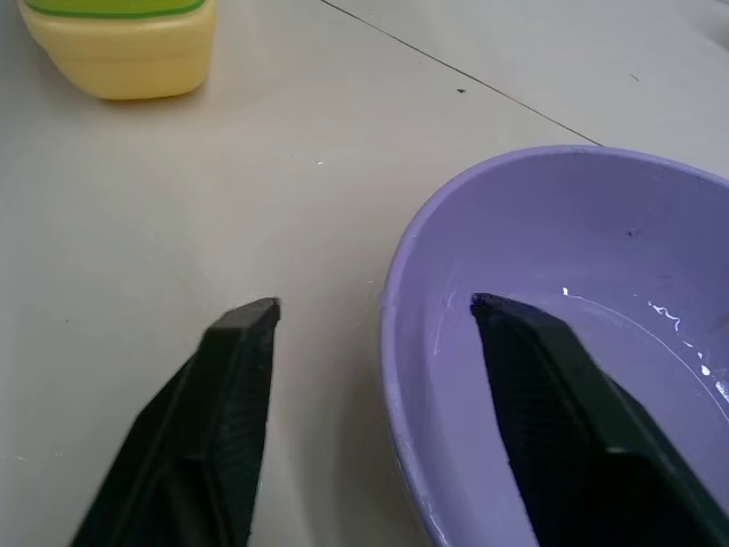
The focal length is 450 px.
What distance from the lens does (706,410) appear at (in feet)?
0.49

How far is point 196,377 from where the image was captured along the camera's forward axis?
68 millimetres

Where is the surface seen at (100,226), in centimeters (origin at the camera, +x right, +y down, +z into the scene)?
(-8.9, -1.6, 15.4)

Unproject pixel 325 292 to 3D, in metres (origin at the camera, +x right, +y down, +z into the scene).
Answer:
(-0.011, 0.006, 0.145)

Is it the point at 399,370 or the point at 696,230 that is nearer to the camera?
the point at 399,370

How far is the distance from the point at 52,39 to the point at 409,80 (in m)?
0.15

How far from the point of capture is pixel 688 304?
15.3 centimetres

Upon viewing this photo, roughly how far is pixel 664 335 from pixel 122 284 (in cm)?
18.3

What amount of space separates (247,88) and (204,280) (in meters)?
0.10

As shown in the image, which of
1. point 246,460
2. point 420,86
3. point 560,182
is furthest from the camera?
point 420,86

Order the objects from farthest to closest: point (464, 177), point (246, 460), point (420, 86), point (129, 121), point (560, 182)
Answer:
point (420, 86)
point (129, 121)
point (560, 182)
point (464, 177)
point (246, 460)

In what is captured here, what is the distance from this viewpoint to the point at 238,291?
14.4cm

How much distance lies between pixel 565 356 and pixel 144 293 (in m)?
0.12

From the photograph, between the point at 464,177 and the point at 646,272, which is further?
the point at 646,272

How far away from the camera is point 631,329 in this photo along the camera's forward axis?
0.512 feet

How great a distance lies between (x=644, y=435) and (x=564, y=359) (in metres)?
0.01

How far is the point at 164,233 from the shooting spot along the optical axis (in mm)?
155

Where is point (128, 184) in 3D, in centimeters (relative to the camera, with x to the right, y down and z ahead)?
(-8.5, -3.3, 16.5)

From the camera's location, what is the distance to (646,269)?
0.15 metres

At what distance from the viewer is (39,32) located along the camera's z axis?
0.15 m

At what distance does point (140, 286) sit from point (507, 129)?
18.2cm

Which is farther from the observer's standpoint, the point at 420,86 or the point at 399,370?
the point at 420,86

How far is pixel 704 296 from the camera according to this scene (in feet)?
0.49
